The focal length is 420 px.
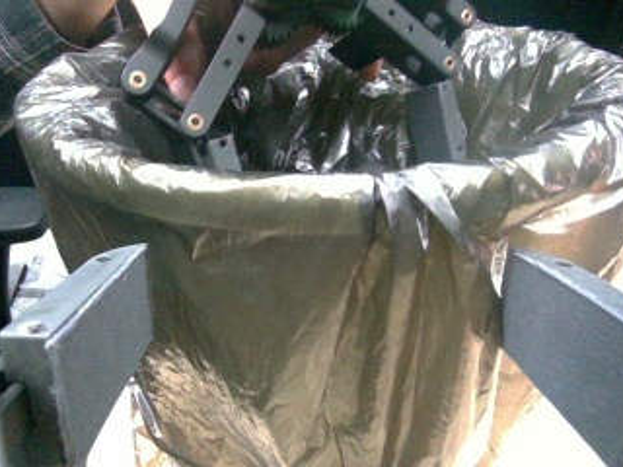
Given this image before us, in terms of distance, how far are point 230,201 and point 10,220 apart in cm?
42.3

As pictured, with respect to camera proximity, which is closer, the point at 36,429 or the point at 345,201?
the point at 36,429

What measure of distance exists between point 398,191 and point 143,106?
0.334 feet

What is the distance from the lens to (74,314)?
0.063 metres

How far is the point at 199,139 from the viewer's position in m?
0.146

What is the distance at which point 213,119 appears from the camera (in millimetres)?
147

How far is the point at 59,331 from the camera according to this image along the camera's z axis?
5.9cm

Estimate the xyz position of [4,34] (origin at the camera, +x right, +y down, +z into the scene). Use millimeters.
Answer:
(-191, -125, 249)

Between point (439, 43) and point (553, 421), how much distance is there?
0.736 feet

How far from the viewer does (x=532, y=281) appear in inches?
3.39

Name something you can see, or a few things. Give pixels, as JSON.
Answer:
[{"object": "crinkled dark bag", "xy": [298, 292]}]

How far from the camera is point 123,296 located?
0.080 m

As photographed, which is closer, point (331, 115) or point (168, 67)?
point (168, 67)

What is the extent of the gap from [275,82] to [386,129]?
0.062 meters

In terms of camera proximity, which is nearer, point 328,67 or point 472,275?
point 472,275

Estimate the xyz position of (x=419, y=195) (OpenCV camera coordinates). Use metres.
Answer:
(0.021, -0.007, 0.084)

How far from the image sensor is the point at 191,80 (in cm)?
15.1

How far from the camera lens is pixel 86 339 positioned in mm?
66
